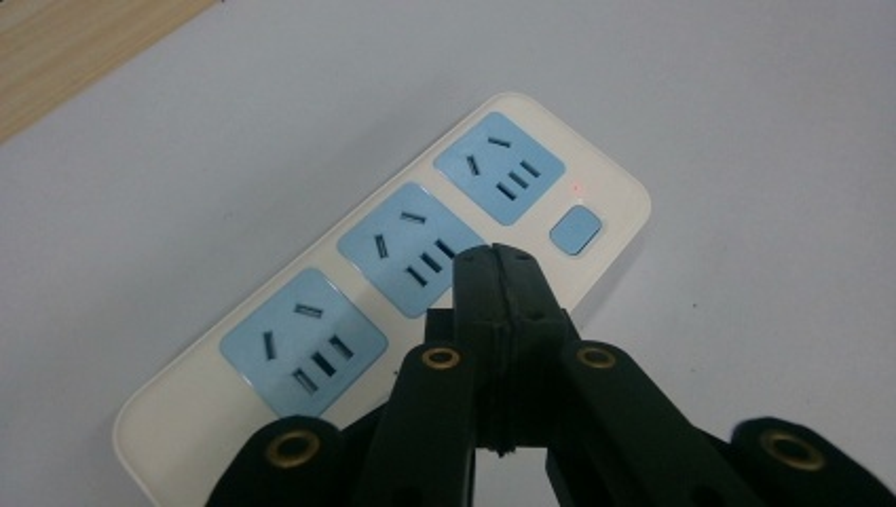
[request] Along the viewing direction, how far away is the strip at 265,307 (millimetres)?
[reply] It's roughly 129 mm from the lens.
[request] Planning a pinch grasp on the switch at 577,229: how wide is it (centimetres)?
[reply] roughly 1.2 cm
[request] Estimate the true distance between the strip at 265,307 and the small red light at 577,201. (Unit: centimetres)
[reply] Roughly 10.4 cm in a straight line.
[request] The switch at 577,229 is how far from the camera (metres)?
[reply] The depth is 0.150 m.
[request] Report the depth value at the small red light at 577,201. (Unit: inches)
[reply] About 6.1 in from the camera.
